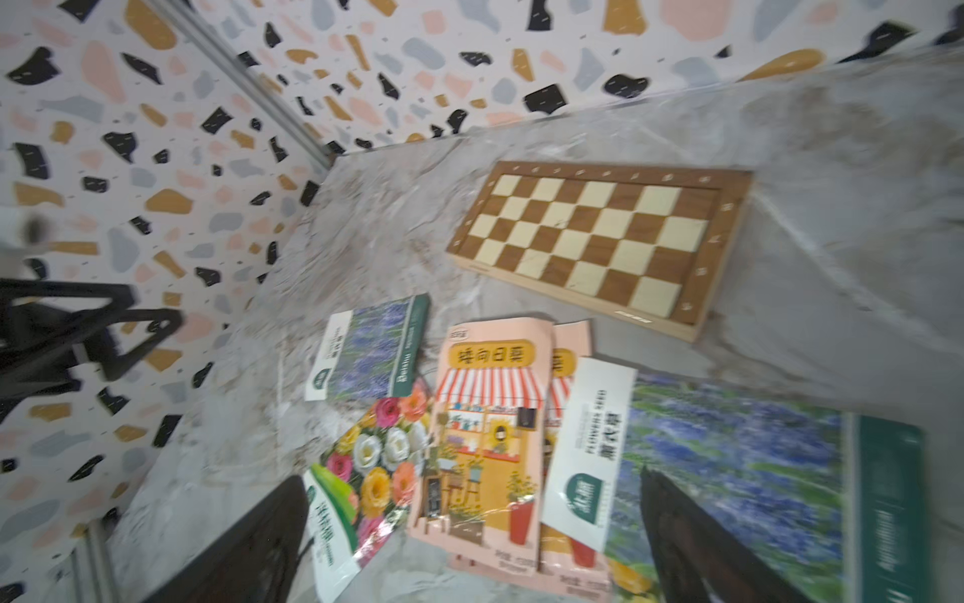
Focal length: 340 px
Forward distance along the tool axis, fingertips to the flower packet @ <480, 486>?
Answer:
Approx. 11.0 cm
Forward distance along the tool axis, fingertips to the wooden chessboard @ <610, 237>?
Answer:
Approx. 20.3 cm
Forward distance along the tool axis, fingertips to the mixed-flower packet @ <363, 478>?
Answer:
Approx. 15.3 cm
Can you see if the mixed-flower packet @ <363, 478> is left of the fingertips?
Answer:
Yes
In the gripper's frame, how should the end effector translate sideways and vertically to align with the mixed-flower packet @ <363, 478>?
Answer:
10.8 cm to the left and 19.8 cm down
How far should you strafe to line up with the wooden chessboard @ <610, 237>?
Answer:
10.7 cm to the right
